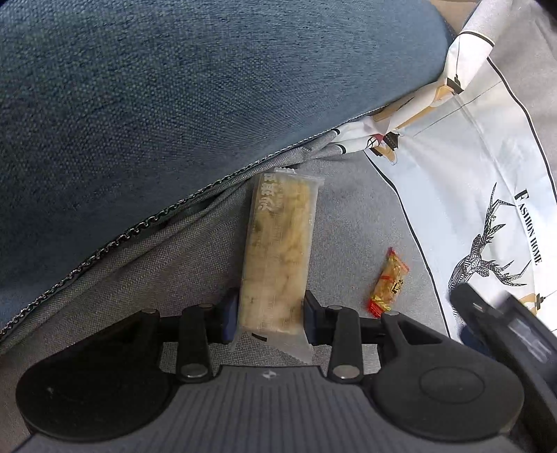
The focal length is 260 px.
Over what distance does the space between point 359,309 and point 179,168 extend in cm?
18.9

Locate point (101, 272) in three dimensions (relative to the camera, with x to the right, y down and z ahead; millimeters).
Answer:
(-96, 22, 122)

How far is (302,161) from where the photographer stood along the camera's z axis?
8.46 inches

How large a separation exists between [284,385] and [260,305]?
8.2cm

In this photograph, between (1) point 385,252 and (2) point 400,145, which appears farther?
(2) point 400,145

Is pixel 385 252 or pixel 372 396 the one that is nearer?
pixel 372 396

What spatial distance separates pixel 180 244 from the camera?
0.509ft

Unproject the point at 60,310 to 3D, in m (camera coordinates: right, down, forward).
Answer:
(-0.121, 0.044, 0.107)

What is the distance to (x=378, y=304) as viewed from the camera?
21.1cm

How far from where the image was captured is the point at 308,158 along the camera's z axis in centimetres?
21.7

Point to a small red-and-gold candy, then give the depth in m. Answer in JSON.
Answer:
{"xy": [387, 282], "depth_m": 0.221}

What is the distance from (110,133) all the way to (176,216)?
0.376 ft

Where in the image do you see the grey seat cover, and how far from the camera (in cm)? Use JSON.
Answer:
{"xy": [146, 278], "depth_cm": 14.0}

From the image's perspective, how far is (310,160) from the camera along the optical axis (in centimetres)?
22.4

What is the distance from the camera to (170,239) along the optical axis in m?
0.152

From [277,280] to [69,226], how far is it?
107mm

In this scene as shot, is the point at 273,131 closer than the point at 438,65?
Yes

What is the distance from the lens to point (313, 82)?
0.090 meters

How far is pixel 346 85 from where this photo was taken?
0.113 m

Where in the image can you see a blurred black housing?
(501, 313)

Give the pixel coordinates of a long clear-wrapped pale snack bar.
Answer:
[278, 244]
